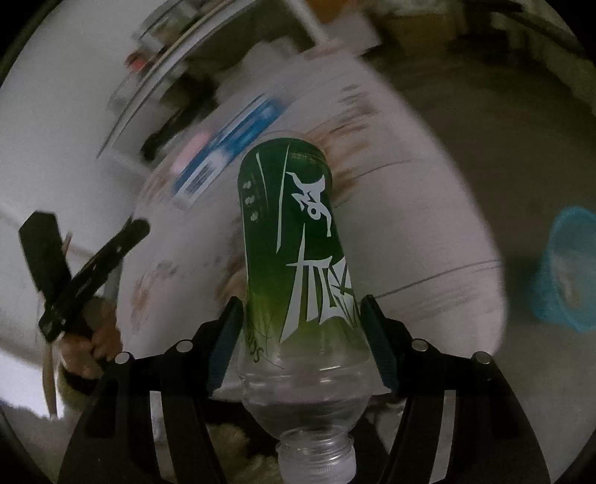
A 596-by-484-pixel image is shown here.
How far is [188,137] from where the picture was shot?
530 millimetres

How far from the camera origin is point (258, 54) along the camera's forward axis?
0.905 meters

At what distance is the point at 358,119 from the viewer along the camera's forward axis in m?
0.215

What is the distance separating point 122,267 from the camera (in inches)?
17.73

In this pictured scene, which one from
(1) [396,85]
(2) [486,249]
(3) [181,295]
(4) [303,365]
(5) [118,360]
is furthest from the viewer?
(1) [396,85]

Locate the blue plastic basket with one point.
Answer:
(570, 268)

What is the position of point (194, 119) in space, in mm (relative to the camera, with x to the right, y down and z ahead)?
(-532, -633, 933)

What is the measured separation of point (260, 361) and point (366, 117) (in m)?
0.240

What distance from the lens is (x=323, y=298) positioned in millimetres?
109

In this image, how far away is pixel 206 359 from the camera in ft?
0.236

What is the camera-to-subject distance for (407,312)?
0.132m

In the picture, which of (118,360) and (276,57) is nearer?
(118,360)

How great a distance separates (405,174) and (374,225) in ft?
0.171

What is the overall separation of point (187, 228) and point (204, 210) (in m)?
0.040

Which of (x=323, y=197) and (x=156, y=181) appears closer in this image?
(x=323, y=197)

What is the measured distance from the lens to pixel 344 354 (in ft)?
0.326

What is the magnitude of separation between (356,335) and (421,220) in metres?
0.095

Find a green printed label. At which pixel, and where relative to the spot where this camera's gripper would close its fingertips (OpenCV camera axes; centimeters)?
(294,242), offset (-0.4, -3.8, -1.1)

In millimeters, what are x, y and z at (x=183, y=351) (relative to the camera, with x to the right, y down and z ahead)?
(-44, 40, 72)
